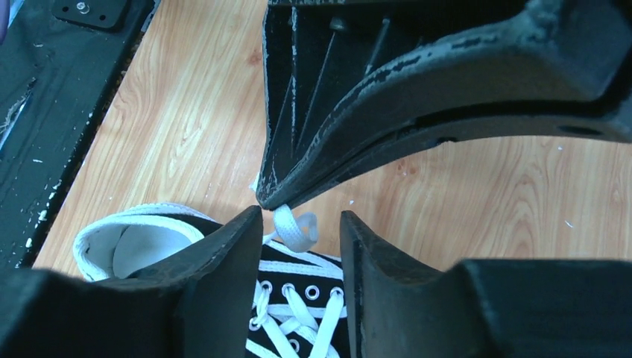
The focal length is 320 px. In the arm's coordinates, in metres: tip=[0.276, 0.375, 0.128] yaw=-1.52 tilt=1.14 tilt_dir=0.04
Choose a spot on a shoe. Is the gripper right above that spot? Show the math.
Shoe: at (296, 324)
Where the gripper would land: (300, 215)
Offset right in the picture: about -0.004 m
Offset up in the picture: about -0.058 m
Picture right, in the arm's axes = (cos(yaw), sin(yaw)) = (cos(-1.52), sin(-1.52)) = (0.051, -0.999)
Picture up, in the arm's axes = (-sin(yaw), cos(yaw)) = (0.999, 0.051)
Move = offset right * picture right + offset up * picture up = -0.004 * (0.051, -0.999) + (-0.058) * (0.999, 0.051) = (-0.058, 0.001) m
Target = tip + move = (0.276, 0.375) + (-0.058, 0.001) = (0.218, 0.376) m
Length of the move = sqrt((-0.058)^2 + 0.001^2) = 0.058 m
Lined up (within 0.02 m)? 0.058 >= 0.02, so no
